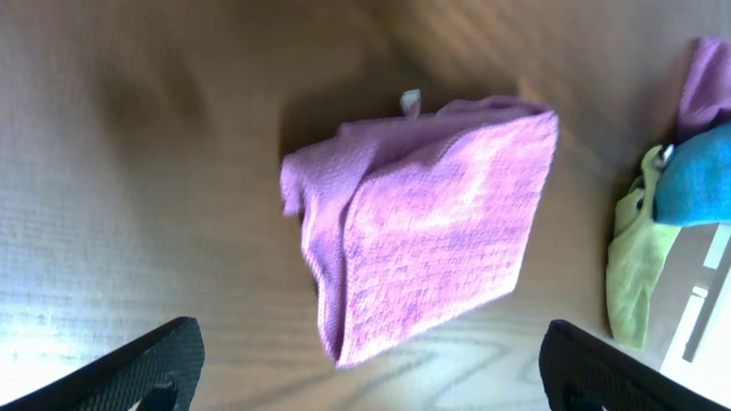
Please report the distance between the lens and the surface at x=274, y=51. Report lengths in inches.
From where the picture was taken, the surface at x=274, y=51 is about 6.2 inches away.

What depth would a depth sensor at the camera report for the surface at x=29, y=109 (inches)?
The depth of the surface at x=29, y=109 is 4.6 inches.

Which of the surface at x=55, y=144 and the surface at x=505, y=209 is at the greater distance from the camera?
Out of the surface at x=55, y=144 and the surface at x=505, y=209, the one further from the camera is the surface at x=505, y=209.

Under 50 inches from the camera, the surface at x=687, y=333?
Yes.

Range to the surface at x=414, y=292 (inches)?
The distance from the camera to the surface at x=414, y=292 is 7.6 inches.

